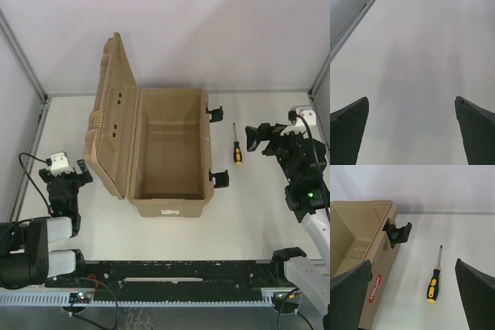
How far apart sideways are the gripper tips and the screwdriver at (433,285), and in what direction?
53 mm to the right

